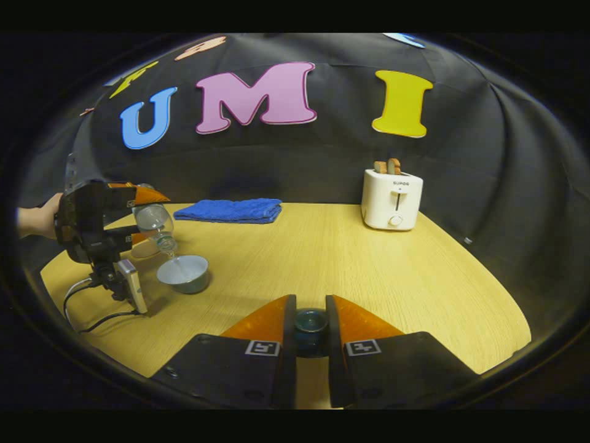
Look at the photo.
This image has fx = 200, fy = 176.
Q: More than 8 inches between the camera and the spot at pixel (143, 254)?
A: yes
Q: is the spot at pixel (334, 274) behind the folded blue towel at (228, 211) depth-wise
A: no
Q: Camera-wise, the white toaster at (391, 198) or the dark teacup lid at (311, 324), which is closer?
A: the dark teacup lid
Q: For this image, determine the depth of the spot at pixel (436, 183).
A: 531 millimeters
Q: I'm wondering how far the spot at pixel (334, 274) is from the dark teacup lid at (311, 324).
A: 201 millimeters
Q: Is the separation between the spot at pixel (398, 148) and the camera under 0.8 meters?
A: yes
